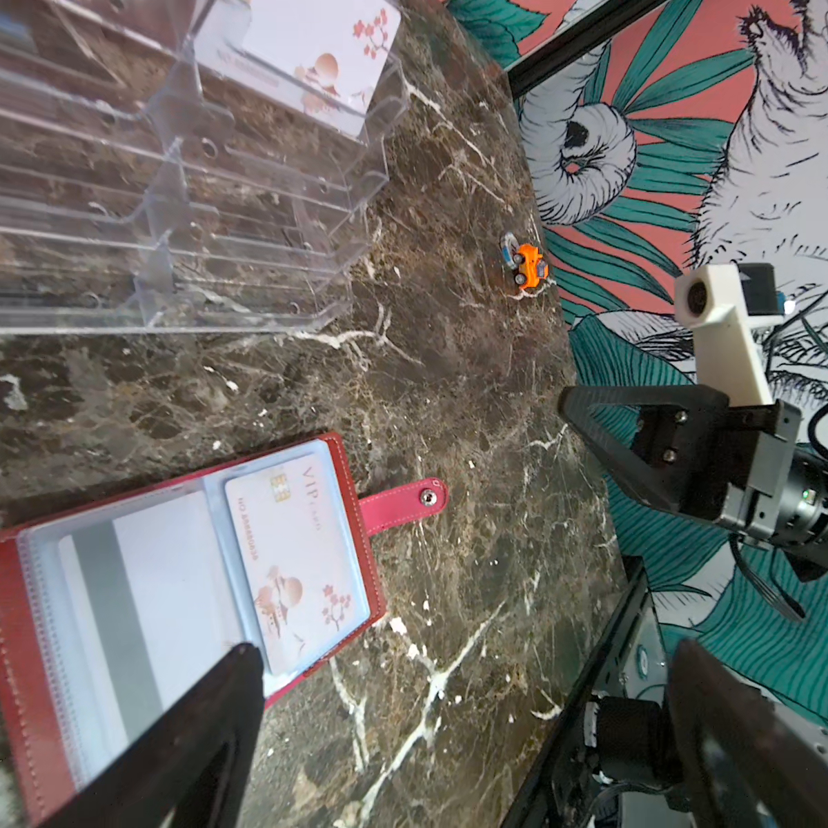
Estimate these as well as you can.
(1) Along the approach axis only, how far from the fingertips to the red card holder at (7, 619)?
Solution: I'd say 3.8 cm.
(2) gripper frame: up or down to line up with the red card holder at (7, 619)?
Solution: The gripper should go down.
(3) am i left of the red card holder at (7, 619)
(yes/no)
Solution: no
